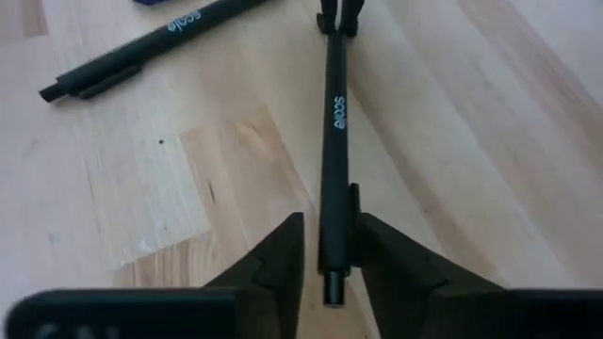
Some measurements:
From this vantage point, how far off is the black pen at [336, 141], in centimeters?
11.1
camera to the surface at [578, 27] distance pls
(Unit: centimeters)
18.5
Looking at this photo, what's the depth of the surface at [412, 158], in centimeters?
14.6
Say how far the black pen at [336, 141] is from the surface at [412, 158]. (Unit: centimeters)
5.3
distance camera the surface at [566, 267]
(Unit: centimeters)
13.3
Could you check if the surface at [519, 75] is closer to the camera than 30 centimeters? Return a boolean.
True
